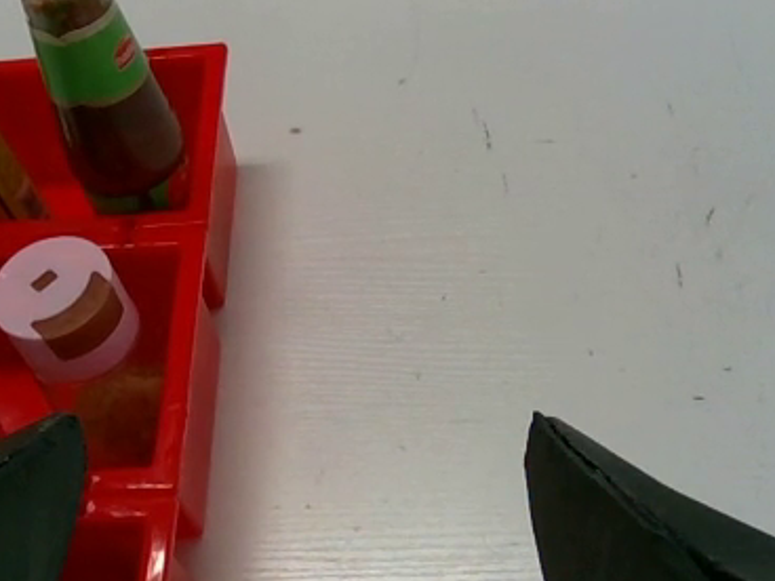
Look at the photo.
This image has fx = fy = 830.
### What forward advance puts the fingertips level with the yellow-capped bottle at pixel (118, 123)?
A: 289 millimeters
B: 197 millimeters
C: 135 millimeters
B

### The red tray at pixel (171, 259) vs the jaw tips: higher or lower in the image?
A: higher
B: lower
A

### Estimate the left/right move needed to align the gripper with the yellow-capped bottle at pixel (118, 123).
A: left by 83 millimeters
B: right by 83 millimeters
A

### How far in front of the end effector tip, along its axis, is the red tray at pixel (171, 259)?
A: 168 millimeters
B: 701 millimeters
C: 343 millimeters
A

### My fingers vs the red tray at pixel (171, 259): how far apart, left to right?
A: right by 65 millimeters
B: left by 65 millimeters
B

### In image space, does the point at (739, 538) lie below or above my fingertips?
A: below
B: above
A

